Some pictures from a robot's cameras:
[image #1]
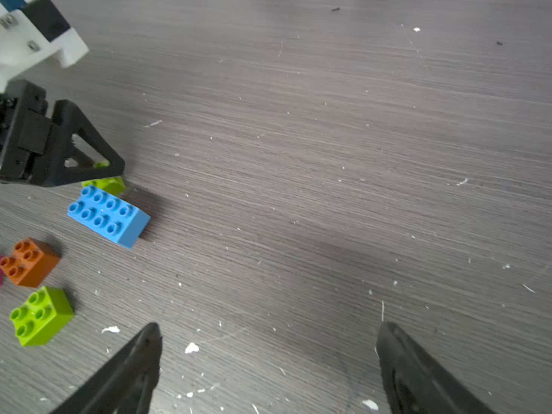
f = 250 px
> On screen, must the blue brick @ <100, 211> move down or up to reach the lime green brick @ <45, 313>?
down
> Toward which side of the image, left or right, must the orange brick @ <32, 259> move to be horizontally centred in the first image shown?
right
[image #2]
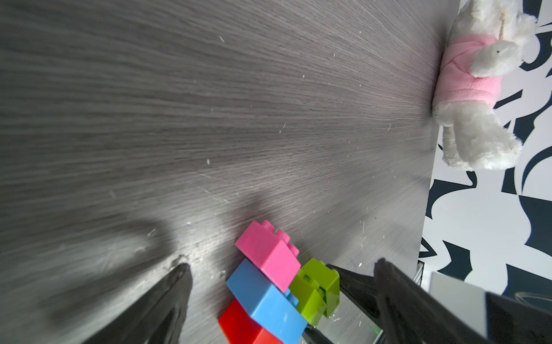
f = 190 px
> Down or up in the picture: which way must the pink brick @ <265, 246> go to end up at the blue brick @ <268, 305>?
down
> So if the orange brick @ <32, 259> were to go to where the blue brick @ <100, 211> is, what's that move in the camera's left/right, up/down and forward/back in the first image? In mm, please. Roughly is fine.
70 to the right, 43 up, 9 back
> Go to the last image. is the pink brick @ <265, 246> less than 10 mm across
no
